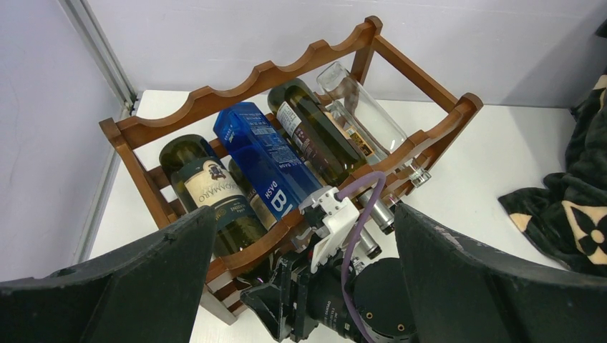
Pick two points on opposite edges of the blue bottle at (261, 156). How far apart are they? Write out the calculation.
True size ≈ 7.5 cm
Endpoints: (242, 171), (284, 140)
Size in pixels = √((284 - 242)² + (171 - 140)²) = 52 px
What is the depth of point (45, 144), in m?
0.48
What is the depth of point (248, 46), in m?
0.65
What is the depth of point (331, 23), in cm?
62.0
